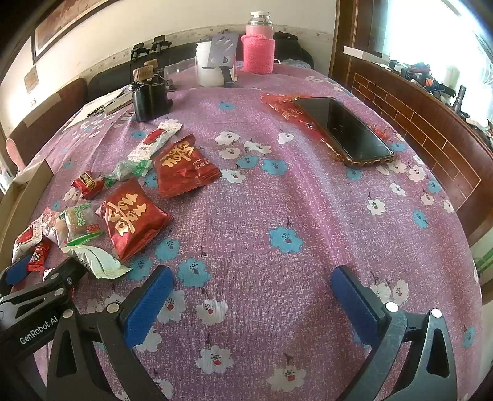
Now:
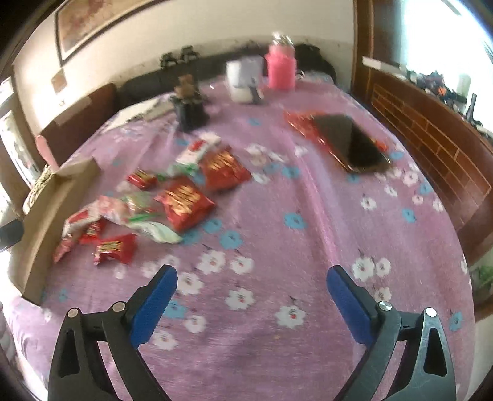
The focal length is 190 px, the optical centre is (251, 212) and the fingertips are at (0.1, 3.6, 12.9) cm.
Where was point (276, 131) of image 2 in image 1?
[253, 116]
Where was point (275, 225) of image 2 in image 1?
[257, 247]
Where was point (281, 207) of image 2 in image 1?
[264, 218]
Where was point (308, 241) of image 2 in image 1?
[305, 270]
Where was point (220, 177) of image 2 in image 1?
[177, 177]
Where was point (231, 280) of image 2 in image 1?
[199, 334]
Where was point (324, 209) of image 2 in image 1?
[323, 218]
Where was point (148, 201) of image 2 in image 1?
[90, 216]
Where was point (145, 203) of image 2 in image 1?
[84, 220]
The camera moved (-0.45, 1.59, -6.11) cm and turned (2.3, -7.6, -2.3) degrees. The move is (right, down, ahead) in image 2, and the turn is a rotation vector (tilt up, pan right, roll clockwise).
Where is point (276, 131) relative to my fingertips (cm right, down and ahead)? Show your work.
Same point in image 1: (253, 116)
Lens distortion: small
Without the rotation = (253, 116) rotated by (-2.3, 7.6, 2.3) degrees = (282, 125)
Parallax in x = 282 − 276 = 6 px, too small to triangulate
Depth by eye ≈ 28.8 cm
Right of the camera ≈ 4.0 cm
Down from the camera ≈ -13.1 cm
Offset = (right, down, depth) − fingertips = (4.0, -13.1, 28.8) − (0.1, 3.6, 12.9) = (3.9, -16.7, 15.9) cm
Would closing now pinch that exact spot? no
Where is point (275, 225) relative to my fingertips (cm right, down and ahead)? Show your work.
Same point in image 1: (257, 247)
Lens distortion: small
Without the rotation = (257, 247) rotated by (-2.3, 7.6, 2.3) degrees = (281, 256)
Parallax in y = 256 − 225 = 31 px
Pixels from centre = 256 − 212 = 44 px
Depth = (focal length × move down − pixels from centre × move ahead) ÷ parallax = (190 × 1.59 − 44 × (-6.11)) ÷ 31 = (302.1 − (-268.84)) ÷ 31 = 570.94 ÷ 31 = 18.4 cm
Right of the camera = (x − centre x) × depth ÷ focal length = (275 − 251) × 18.4 ÷ 190 = 2.3 cm
Down from the camera = (y − centre y) × depth ÷ focal length = (225 − 212) × 18.4 ÷ 190 = 1.3 cm
Offset = (right, down, depth) − fingertips = (2.3, 1.3, 18.4) − (0.1, 3.6, 12.9) = (2.2, -2.3, 5.5) cm
Would closing now pinch that exact spot? no
